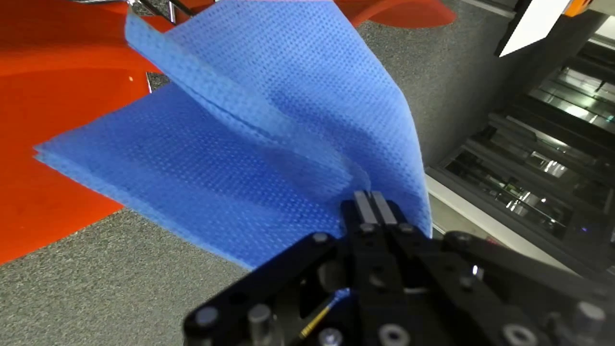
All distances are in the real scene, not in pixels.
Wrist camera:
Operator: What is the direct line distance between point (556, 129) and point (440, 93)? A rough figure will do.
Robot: ~3.04 metres
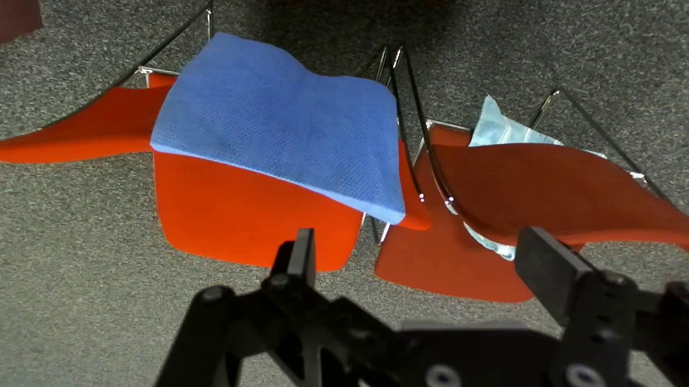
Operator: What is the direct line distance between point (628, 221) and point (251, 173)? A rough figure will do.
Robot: ~0.58 metres
